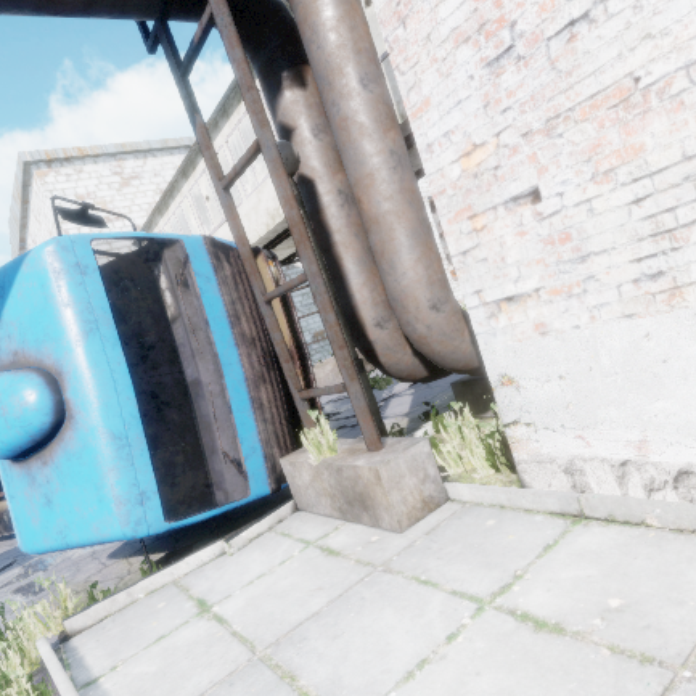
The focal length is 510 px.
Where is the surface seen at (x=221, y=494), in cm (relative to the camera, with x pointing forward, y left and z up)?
(529, 134, -156)

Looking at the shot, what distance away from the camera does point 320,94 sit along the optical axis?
4.92 metres

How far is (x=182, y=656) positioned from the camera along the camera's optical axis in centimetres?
323

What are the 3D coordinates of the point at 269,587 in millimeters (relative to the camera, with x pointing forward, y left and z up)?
(3807, 614, -1868)

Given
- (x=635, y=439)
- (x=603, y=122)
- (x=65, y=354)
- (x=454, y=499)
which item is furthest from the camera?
(x=65, y=354)

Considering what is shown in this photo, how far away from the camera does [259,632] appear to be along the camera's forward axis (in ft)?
10.5

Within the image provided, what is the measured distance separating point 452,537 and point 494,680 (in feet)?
4.82

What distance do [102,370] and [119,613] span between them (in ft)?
7.03

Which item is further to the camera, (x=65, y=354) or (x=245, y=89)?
(x=65, y=354)

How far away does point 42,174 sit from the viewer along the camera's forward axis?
66.1ft

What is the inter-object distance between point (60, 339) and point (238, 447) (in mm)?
1905

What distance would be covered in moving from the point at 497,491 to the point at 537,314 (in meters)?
1.38

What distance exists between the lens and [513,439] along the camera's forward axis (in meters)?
3.81

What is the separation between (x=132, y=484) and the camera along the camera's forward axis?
449 cm

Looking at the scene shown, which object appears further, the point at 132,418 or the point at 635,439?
the point at 132,418

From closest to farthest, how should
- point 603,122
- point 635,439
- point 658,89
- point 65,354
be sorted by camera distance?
point 658,89 < point 603,122 < point 635,439 < point 65,354

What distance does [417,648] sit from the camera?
8.33ft

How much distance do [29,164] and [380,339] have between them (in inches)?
789

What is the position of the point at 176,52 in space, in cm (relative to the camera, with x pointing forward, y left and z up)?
(499, 155, 263)

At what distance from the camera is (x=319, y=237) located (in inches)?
216

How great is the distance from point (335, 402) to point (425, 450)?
765 centimetres

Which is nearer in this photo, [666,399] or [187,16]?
[666,399]

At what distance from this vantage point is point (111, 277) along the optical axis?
619cm
